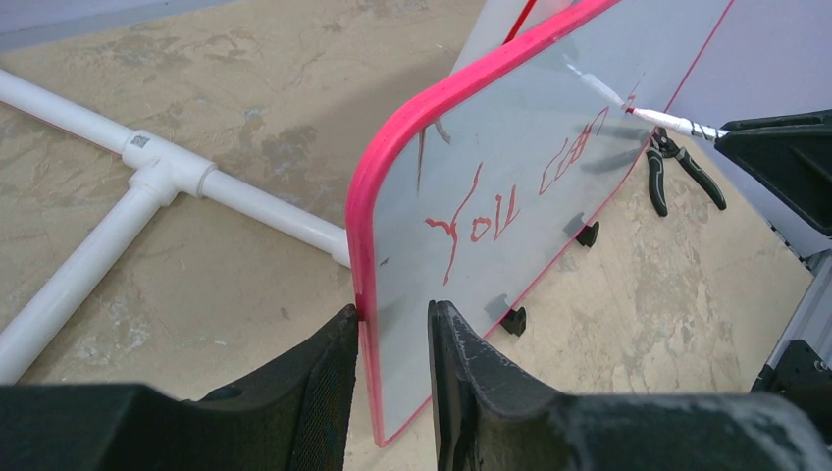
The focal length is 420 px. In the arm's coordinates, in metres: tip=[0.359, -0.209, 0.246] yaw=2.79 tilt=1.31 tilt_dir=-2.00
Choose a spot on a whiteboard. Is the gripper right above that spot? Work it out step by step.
Whiteboard: pixel (497, 159)
Going straight down, the gripper lands at: (396, 312)
Offset right in the picture ≈ 0.027 m
Offset up in the picture ≈ 0.048 m
Picture right, in the arm's axes = (cos(yaw), sin(yaw)) = (cos(2.79), sin(2.79)) = (-0.939, 0.344)
Picture up, in the arm's axes = (-sin(yaw), cos(yaw)) = (-0.344, -0.939)
Move = offset right * picture right + offset up * picture up = 0.027 * (-0.939, 0.344) + 0.048 * (-0.344, -0.939) = (-0.042, -0.036) m
Goal = tip + move = (0.359, -0.209) + (-0.042, -0.036) = (0.317, -0.245) m
Length of the move = sqrt((-0.042)^2 + (-0.036)^2) = 0.055 m
Lined up (within 0.02 m)? 0.055 >= 0.02, so no
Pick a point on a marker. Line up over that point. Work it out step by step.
Marker: pixel (674, 123)
Going straight down, the gripper lands at: (396, 312)
Offset right in the picture ≈ 0.185 m
Offset up in the picture ≈ 0.147 m
Picture right, in the arm's axes = (cos(yaw), sin(yaw)) = (cos(2.79), sin(2.79)) = (-0.939, 0.344)
Picture up, in the arm's axes = (-sin(yaw), cos(yaw)) = (-0.344, -0.939)
Move = offset right * picture right + offset up * picture up = 0.185 * (-0.939, 0.344) + 0.147 * (-0.344, -0.939) = (-0.224, -0.074) m
Goal = tip + move = (0.359, -0.209) + (-0.224, -0.074) = (0.135, -0.283) m
Length of the move = sqrt((-0.224)^2 + (-0.074)^2) = 0.236 m
Lined up before moving (within 0.02 m)? 0.236 >= 0.02, so no
